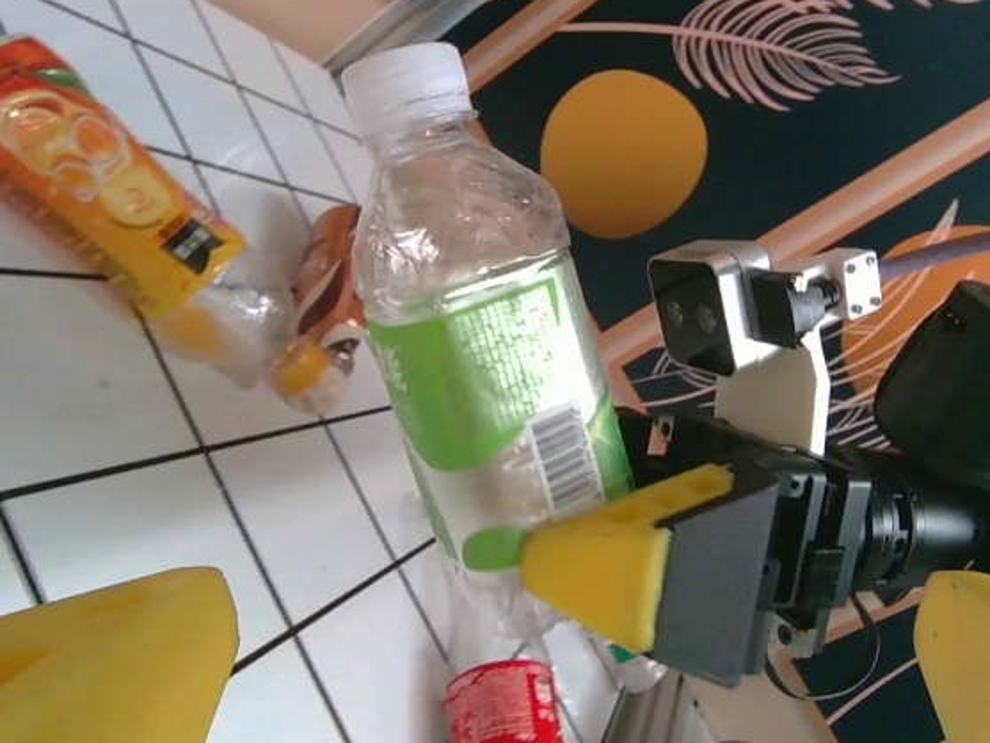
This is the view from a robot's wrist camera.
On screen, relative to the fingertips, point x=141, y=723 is lower.
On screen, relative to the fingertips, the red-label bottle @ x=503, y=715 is lower.
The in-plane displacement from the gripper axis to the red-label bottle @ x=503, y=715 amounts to 3.5 centimetres to the left and 26.4 centimetres down.
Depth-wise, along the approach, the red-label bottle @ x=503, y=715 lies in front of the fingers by 17.4 centimetres.
